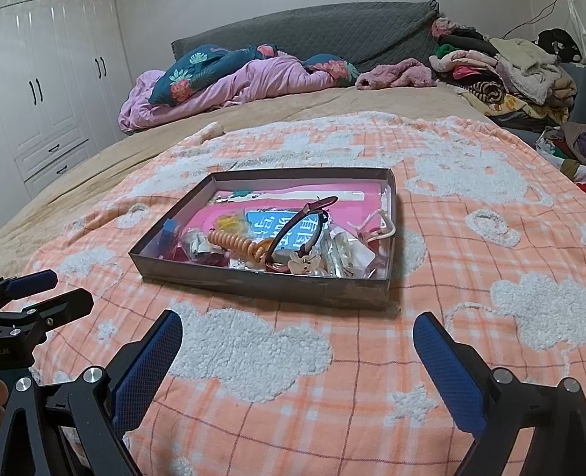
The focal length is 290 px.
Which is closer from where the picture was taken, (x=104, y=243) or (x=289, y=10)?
(x=104, y=243)

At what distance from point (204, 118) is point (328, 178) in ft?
3.781

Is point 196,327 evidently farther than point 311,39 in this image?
No

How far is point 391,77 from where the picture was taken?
1.297m

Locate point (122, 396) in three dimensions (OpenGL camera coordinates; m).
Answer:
(-0.049, -0.045, -0.062)

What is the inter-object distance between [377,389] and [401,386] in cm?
1.8

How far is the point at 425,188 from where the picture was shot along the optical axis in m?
0.402

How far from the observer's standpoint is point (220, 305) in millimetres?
286

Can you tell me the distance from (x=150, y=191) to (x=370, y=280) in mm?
554

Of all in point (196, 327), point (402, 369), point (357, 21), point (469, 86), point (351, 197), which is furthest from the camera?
point (357, 21)

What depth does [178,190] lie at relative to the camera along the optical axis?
1.682 ft

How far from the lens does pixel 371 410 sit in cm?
17.6

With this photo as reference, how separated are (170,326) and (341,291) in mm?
170

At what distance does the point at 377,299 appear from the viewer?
0.785ft

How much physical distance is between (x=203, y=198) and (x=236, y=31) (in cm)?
211.2

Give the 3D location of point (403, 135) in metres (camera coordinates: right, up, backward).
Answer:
(0.269, 0.251, -0.634)

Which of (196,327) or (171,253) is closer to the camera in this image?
(196,327)

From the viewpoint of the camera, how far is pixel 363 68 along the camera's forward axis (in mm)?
1735

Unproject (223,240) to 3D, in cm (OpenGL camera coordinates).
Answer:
(-7.7, -0.3, -31.5)

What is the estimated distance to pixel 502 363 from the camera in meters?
0.169

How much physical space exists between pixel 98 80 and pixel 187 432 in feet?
9.950

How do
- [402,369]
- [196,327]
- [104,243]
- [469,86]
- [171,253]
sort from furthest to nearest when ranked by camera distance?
[469,86] > [104,243] > [171,253] > [196,327] > [402,369]

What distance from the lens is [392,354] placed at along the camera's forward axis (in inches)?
8.31
